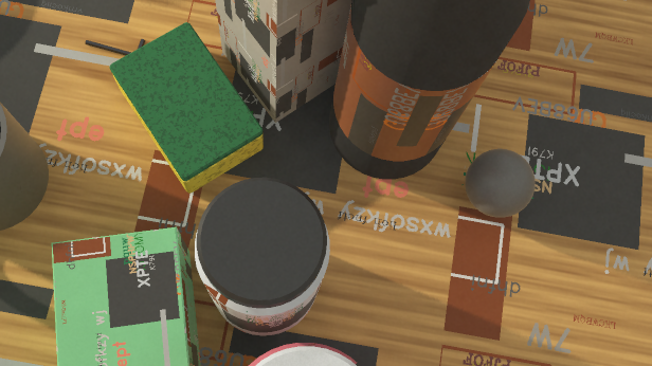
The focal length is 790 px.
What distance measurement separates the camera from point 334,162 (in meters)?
0.51

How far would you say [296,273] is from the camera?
1.163 feet

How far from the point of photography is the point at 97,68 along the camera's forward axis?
1.698 feet

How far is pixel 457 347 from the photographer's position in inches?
19.05

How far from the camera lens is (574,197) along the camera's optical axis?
515mm

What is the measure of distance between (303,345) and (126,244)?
110mm

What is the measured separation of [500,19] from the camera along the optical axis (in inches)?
12.70

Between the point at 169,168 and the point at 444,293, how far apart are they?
0.19 m

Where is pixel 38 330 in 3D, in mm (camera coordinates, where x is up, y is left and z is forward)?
(-87, 170, 471)

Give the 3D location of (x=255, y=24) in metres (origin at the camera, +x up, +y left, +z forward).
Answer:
(0.083, 0.037, 0.414)

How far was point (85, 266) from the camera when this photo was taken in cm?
41.2

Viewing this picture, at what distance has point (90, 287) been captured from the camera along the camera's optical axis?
40.9 centimetres

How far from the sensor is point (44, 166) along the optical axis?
48.9 centimetres

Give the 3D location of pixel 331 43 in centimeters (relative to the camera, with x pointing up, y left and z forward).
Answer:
(8.0, -0.3, 45.4)
